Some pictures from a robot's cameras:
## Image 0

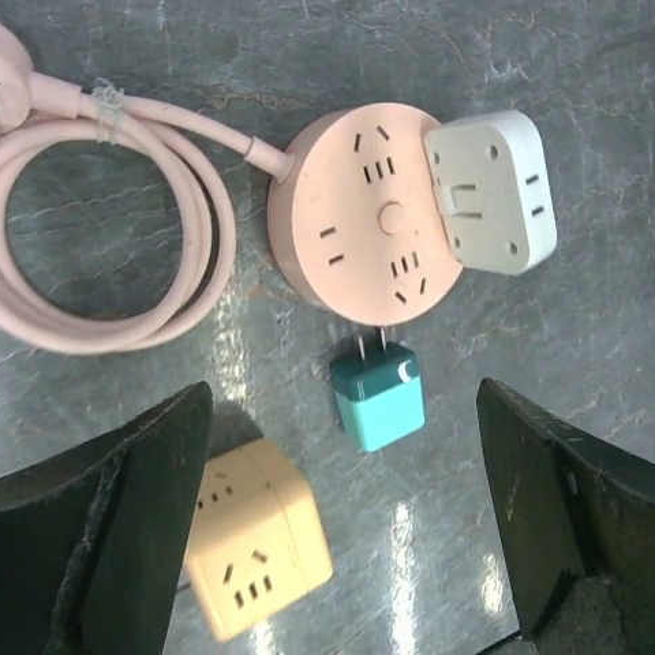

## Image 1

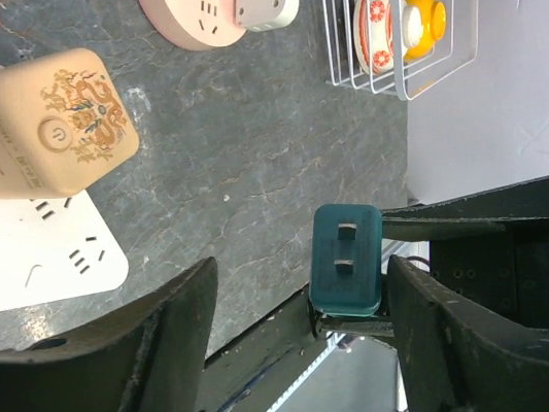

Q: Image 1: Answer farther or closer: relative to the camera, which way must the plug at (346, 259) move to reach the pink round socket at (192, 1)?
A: farther
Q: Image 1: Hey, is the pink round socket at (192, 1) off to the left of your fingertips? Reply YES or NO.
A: YES
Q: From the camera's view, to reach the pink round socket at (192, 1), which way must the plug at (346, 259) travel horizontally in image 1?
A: left
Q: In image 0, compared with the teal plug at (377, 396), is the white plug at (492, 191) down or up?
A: up
